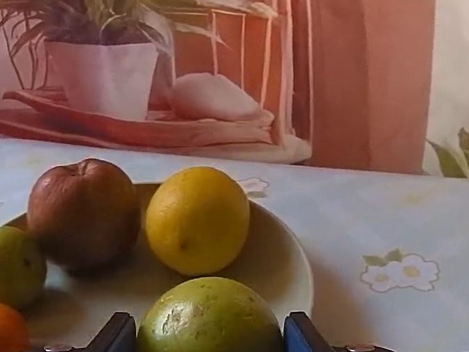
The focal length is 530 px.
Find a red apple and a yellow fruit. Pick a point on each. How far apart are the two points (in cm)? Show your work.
Red apple: pixel (84, 207), depth ≈ 26.9 cm
Yellow fruit: pixel (197, 216), depth ≈ 25.8 cm
Difference in the image plane ≈ 5.9 cm
Depth difference = 26.9 - 25.8 = 1.1 cm
Total distance = √(difference in the image plane² + depth difference²) = √(5.9² + 1.1²) = 6.0 cm
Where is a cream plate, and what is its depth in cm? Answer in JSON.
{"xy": [72, 308], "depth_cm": 27.1}
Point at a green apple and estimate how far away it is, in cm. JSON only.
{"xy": [3, 267], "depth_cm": 24.9}
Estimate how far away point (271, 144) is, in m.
0.51
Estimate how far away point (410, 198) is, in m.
0.34
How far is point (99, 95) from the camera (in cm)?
54.5
